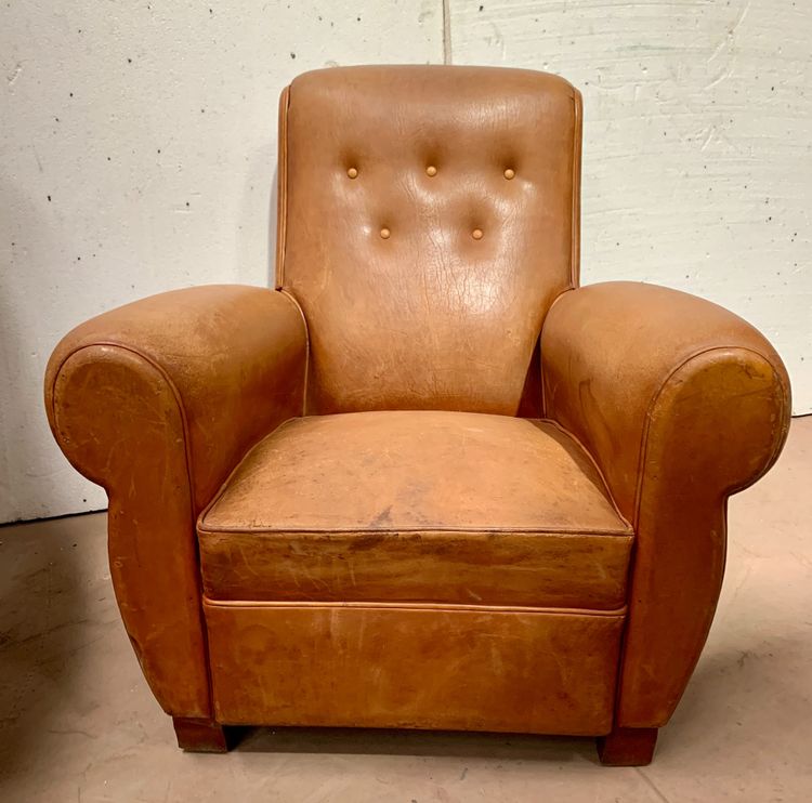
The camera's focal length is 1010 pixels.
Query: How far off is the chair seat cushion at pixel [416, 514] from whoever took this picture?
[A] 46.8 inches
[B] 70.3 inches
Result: [A] 46.8 inches
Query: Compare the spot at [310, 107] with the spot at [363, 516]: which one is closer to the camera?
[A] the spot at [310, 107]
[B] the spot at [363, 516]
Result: [B] the spot at [363, 516]
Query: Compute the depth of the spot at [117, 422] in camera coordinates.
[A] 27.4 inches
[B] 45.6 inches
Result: [B] 45.6 inches
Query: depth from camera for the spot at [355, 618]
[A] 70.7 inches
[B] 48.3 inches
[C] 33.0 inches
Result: [B] 48.3 inches
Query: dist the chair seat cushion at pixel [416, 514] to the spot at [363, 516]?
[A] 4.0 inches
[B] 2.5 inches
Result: [B] 2.5 inches
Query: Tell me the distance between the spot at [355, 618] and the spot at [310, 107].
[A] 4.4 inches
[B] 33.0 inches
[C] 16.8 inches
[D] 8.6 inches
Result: [B] 33.0 inches
